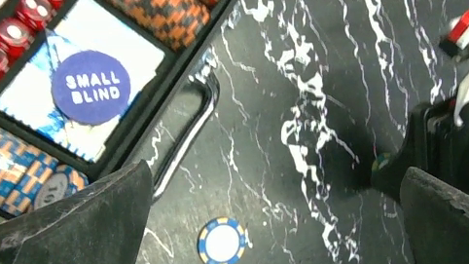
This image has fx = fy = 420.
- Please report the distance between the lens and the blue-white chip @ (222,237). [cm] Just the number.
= 33.9
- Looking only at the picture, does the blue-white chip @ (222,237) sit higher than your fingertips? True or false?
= false
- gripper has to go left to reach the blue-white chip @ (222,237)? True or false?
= true
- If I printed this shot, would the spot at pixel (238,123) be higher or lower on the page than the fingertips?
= higher
